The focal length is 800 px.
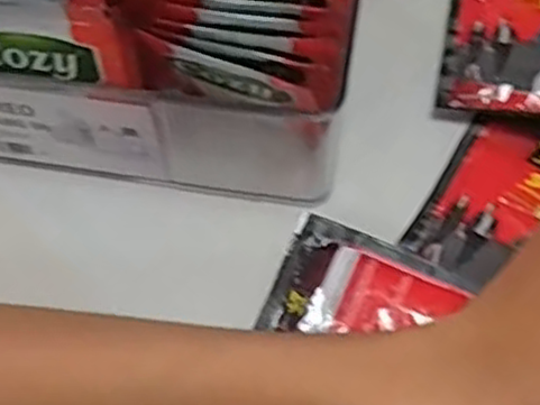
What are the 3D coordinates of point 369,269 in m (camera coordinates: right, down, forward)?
(0.035, 0.024, 0.285)

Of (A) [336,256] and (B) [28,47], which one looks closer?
(B) [28,47]

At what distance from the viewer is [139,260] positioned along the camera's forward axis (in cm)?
31.6

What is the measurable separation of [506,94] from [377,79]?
0.051 meters

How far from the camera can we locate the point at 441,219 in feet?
0.986

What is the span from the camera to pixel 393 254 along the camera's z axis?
0.960 feet

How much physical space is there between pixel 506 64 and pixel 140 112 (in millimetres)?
151

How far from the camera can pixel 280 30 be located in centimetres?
26.8

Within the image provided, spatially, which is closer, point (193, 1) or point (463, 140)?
point (193, 1)

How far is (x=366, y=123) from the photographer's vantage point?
0.327 metres

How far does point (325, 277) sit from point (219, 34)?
93mm

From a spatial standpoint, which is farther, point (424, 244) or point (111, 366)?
point (424, 244)

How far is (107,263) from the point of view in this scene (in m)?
0.320

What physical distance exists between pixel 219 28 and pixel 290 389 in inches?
4.90

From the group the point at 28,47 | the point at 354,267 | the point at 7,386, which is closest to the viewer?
the point at 7,386

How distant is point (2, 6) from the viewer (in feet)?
0.843

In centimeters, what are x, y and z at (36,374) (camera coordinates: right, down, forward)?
(-6.6, 4.9, 22.3)

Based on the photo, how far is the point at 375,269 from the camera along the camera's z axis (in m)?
0.285

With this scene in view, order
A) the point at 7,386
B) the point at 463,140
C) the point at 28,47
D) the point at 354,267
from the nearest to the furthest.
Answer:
the point at 7,386, the point at 28,47, the point at 354,267, the point at 463,140

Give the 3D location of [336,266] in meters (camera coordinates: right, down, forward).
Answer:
(0.023, 0.023, 0.287)

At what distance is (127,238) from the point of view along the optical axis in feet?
1.039

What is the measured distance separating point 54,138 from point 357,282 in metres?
0.124

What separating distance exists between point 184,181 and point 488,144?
11.9 cm
